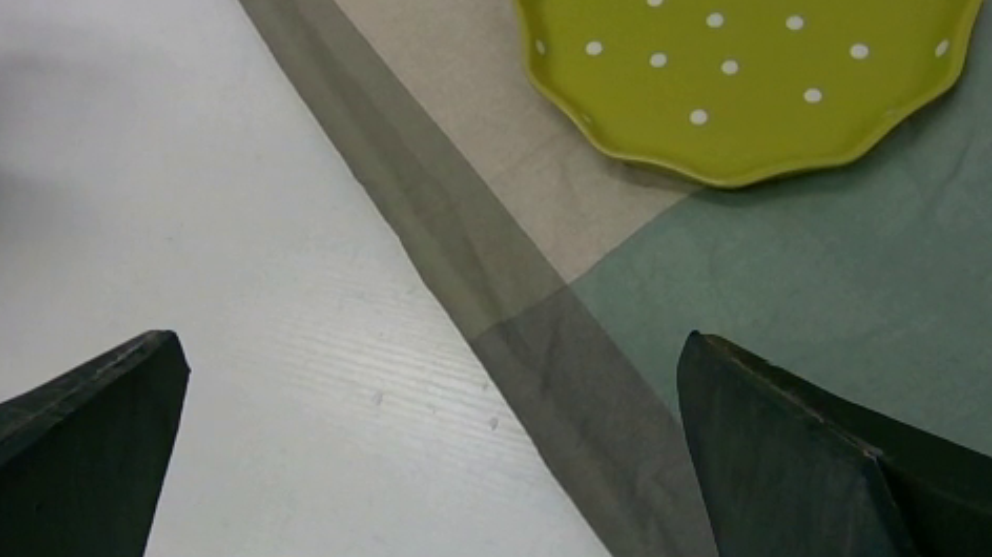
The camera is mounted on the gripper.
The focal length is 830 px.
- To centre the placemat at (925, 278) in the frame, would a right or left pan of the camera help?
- right
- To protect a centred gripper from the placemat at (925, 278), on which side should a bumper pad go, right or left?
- right
